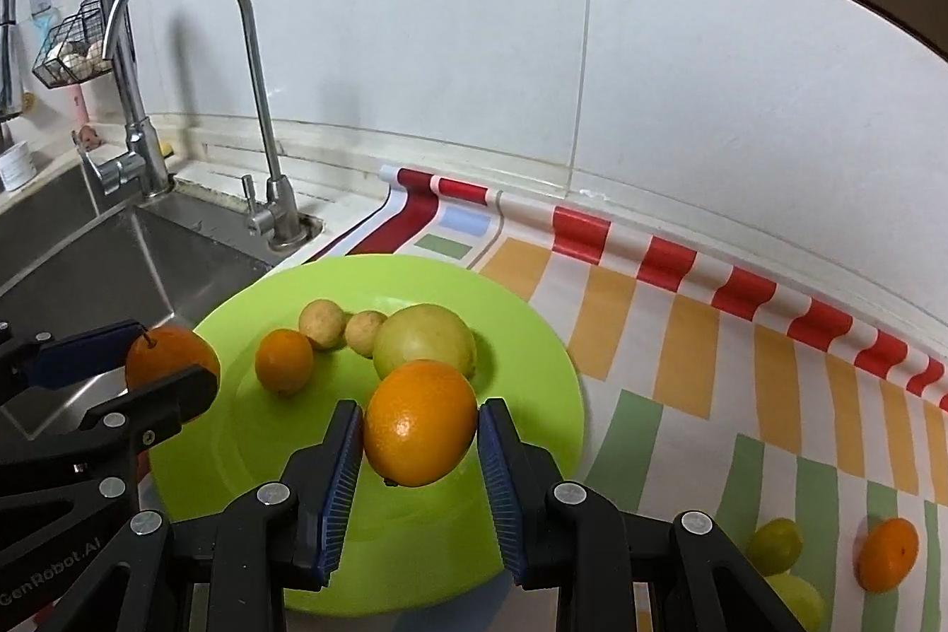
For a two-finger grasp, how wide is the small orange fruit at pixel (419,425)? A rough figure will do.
0.03 m
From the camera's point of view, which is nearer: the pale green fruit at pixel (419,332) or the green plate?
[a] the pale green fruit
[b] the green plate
b
